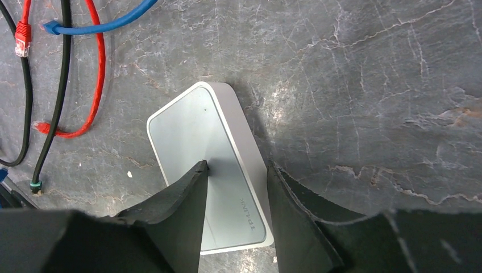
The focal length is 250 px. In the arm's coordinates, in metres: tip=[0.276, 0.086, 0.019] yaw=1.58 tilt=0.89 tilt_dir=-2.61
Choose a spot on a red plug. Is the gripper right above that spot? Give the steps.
Red plug: at (22, 33)
Going straight down, the gripper lands at: (237, 165)
Error right in the picture ≈ -0.316 m
Error up in the picture ≈ 0.122 m
Picture right, in the arm's axes = (cos(yaw), sin(yaw)) = (cos(1.58), sin(1.58)) = (-0.009, 1.000)
Picture up, in the arm's axes = (-sin(yaw), cos(yaw)) = (-1.000, -0.009)
Move = error right × picture right + error up × picture up = -0.316 × (-0.009, 1.000) + 0.122 × (-1.000, -0.009) = (-0.119, -0.317) m
New position = tip + move = (0.276, 0.086) + (-0.119, -0.317) = (0.157, -0.231) m
Length of the move = √((-0.119)² + (-0.317)²) = 0.339 m
Lined up (within 0.02 m)? 0.339 ≥ 0.02, so no
